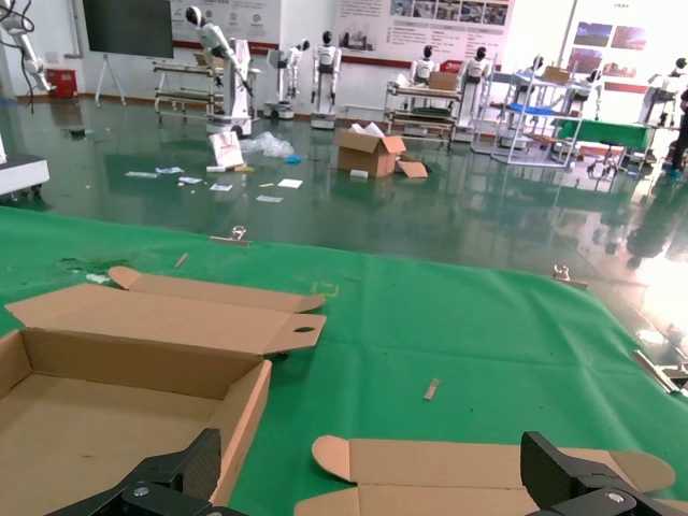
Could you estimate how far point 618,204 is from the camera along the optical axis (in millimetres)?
4314

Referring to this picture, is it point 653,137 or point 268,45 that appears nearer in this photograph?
point 653,137

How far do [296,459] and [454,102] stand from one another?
21.339 feet

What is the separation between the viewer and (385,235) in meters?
2.988

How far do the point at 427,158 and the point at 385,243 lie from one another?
2.885m

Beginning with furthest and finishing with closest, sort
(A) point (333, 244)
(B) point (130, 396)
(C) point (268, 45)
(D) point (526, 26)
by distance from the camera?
(C) point (268, 45)
(D) point (526, 26)
(A) point (333, 244)
(B) point (130, 396)

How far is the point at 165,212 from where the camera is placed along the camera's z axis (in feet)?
9.796

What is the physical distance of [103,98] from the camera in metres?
6.729

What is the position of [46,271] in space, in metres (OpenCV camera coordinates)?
(-0.431, 0.015, 0.600)

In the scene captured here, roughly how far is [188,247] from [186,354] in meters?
0.364

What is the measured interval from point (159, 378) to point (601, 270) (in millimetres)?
3070

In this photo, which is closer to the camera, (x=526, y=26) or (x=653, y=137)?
(x=653, y=137)

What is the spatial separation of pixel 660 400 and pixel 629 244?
3.437 metres

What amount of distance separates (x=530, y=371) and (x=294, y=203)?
10.013ft

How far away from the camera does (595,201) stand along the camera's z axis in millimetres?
4315

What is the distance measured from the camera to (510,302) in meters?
0.639

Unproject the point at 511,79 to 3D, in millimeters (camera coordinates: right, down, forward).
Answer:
(2213, -2442, 5612)

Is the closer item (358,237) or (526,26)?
(358,237)

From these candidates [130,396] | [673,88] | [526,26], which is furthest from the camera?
[526,26]

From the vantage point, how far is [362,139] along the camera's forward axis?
13.736 ft

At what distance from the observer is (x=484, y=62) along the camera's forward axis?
5.859 meters

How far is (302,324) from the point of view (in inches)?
19.51

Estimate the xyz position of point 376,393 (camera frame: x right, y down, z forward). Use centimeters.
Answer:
(3.1, 13.7, 43.5)
